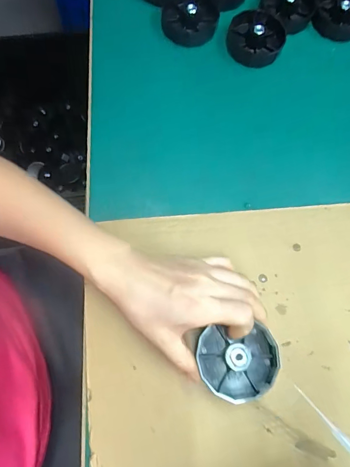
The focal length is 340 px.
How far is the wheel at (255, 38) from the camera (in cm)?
40.8
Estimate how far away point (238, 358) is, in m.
0.276
